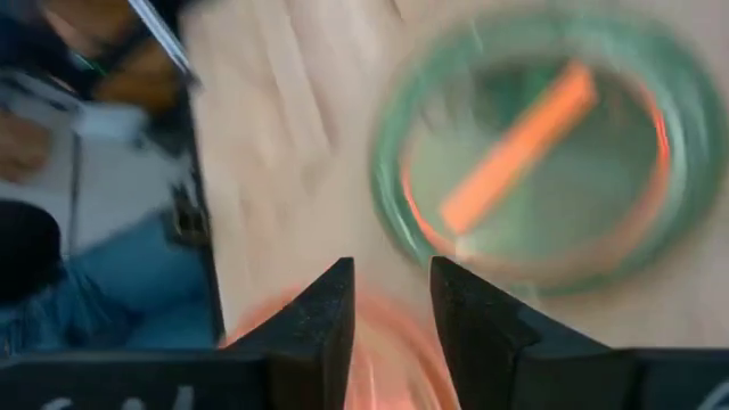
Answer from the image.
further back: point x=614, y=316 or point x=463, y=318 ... point x=614, y=316
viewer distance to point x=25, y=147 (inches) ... 79.8
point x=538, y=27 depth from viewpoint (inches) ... 7.8
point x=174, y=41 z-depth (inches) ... 23.8
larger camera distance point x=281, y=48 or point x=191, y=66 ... point x=191, y=66
